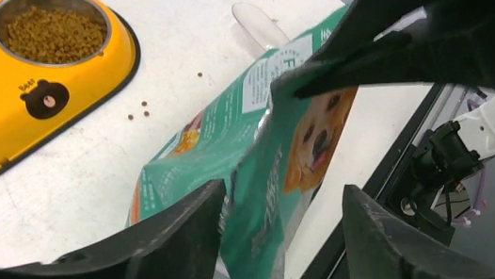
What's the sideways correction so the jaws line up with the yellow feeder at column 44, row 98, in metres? Left 0.303 metres.
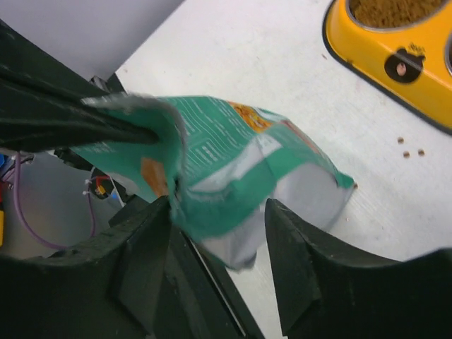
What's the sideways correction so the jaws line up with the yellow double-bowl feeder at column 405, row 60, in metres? Right 0.247 metres.
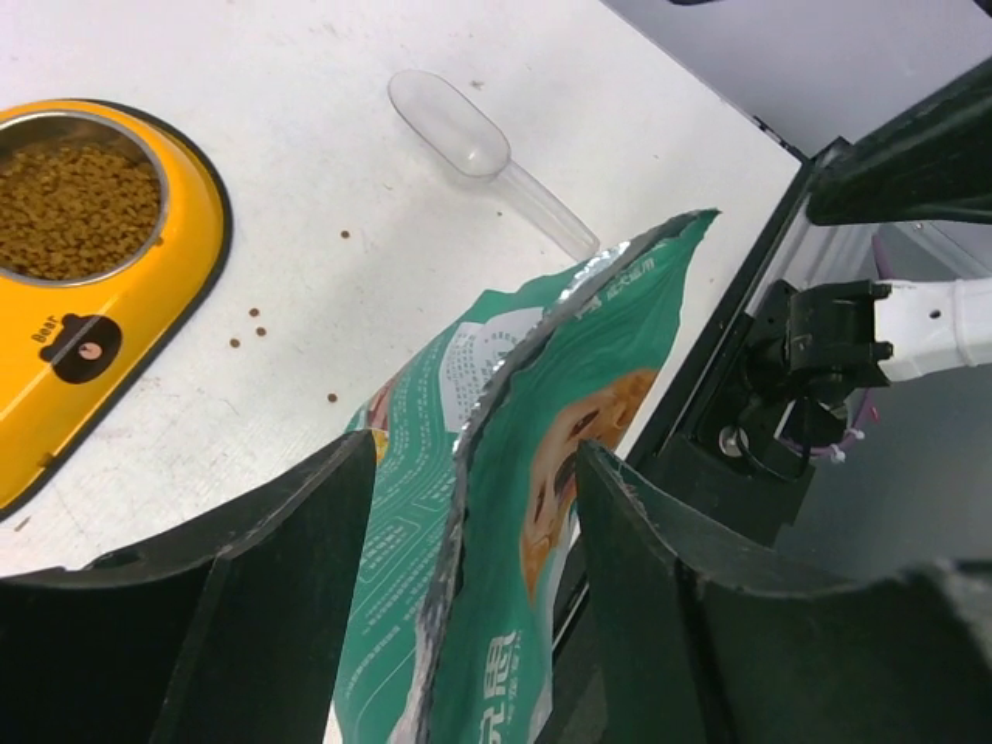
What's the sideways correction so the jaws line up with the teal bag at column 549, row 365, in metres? Right 0.020 metres.
